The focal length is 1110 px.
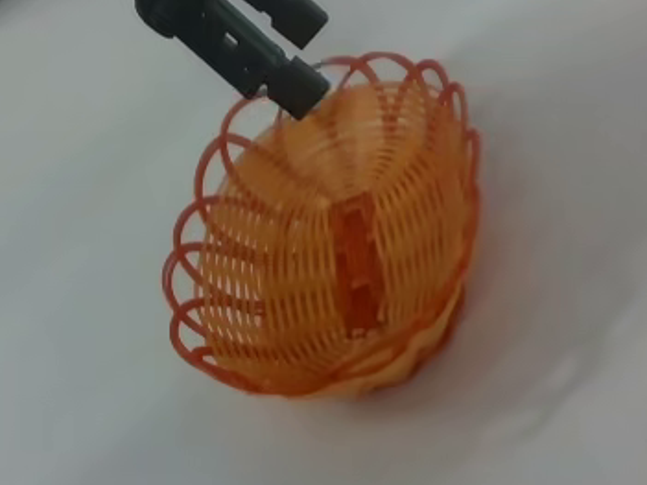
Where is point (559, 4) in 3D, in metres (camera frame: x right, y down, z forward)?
(0.100, -0.101, 0.493)

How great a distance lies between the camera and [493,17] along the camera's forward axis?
51.0cm

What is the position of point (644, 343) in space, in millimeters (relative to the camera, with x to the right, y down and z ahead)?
(98, 31, 351)

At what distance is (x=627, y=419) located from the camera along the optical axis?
0.335 metres

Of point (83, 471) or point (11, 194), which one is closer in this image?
point (83, 471)

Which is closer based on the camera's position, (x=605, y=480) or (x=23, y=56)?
(x=605, y=480)

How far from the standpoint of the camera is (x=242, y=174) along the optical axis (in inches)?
17.14

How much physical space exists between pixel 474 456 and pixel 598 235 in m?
0.092

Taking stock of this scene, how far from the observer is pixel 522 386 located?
14.23 inches

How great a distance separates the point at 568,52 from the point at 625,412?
18.2cm

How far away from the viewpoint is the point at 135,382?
0.456 metres

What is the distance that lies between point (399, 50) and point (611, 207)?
0.166m

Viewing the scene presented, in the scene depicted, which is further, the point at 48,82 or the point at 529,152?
the point at 48,82

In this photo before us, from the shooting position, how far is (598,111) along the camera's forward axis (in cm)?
43.4

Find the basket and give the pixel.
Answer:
[334, 251]

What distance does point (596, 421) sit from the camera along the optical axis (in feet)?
1.115

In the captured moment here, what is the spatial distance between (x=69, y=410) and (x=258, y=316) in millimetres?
123

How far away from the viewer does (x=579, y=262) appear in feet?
1.268
